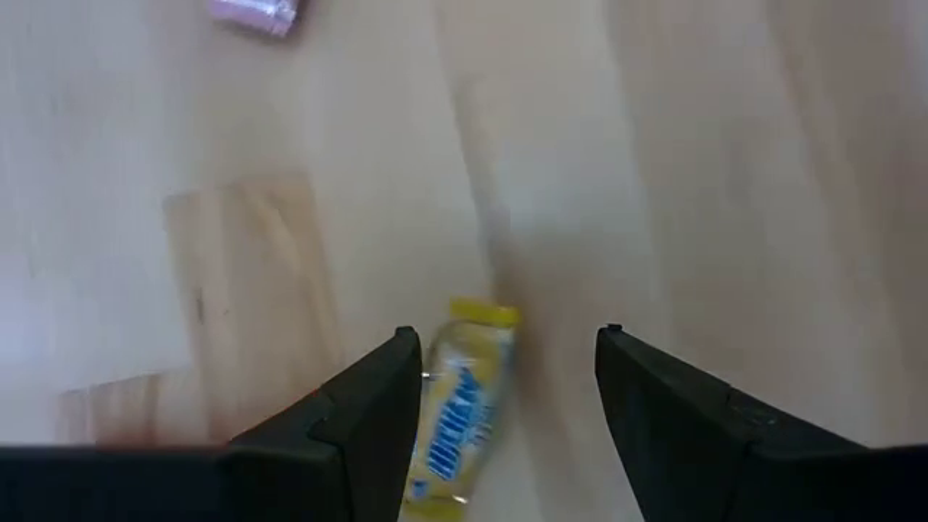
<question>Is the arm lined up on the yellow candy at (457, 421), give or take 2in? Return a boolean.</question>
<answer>true</answer>
